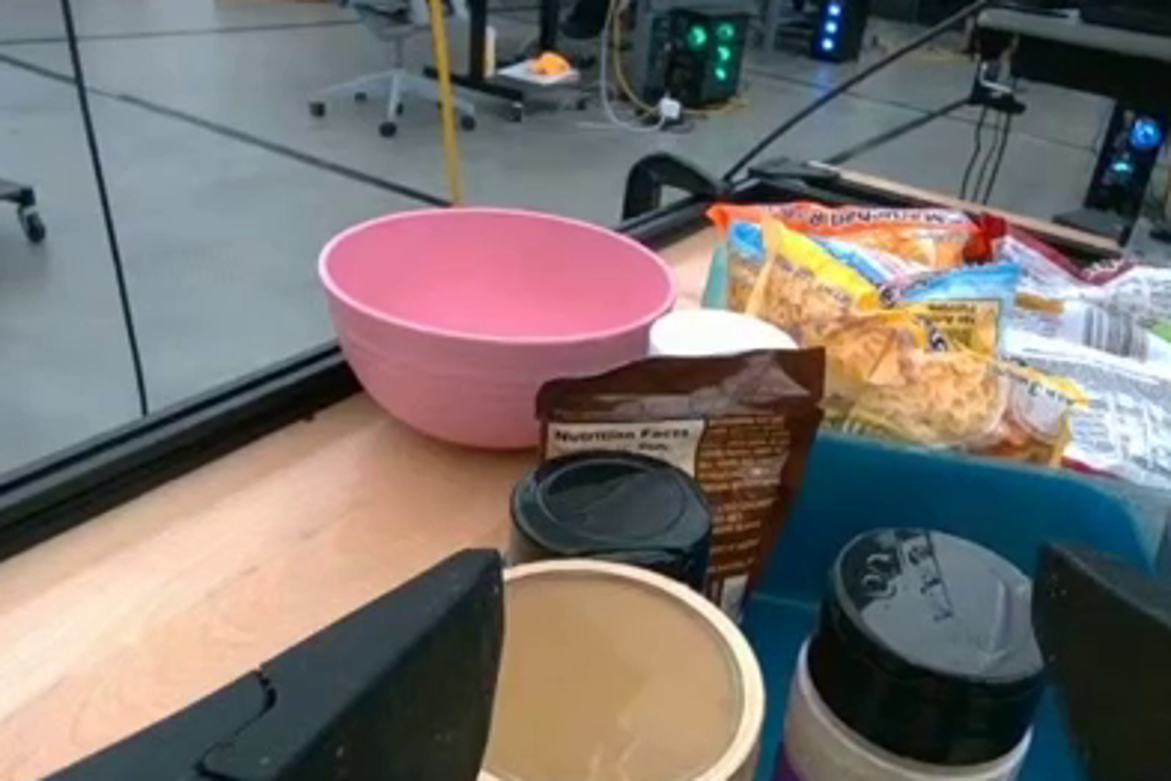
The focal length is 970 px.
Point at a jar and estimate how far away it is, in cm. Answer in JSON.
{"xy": [919, 666], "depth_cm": 16.4}
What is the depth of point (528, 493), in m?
0.210
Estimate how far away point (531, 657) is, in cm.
17.3
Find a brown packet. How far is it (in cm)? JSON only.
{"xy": [719, 412], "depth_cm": 24.9}
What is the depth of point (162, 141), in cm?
365.2
